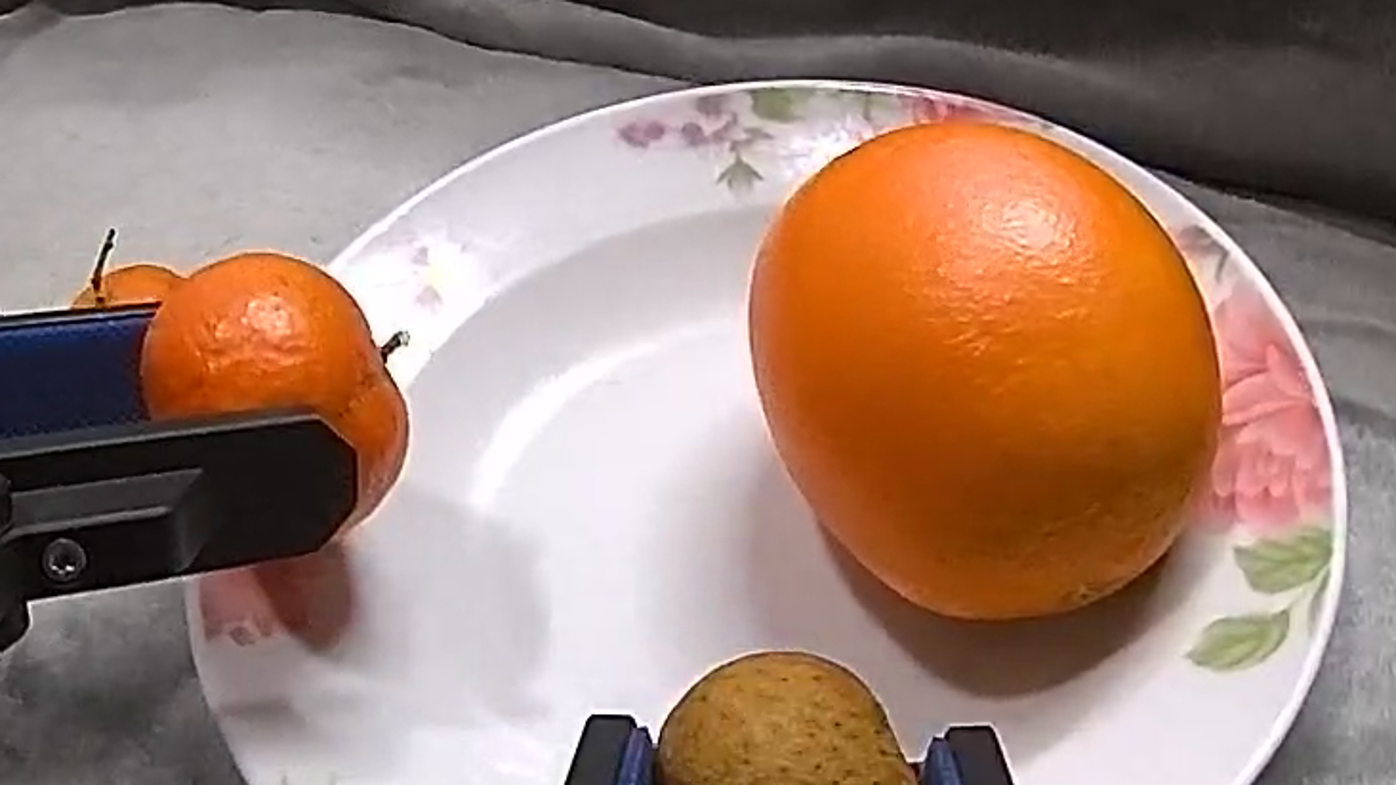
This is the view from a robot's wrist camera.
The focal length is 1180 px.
Find the true width of the big orange located at (x=973, y=326). [centimeters]
Best guess: 6.1 cm.
Which one is closer to the lens, the flowered plate or the big orange located at (x=973, y=326), in this image?
The big orange, by the look of it.
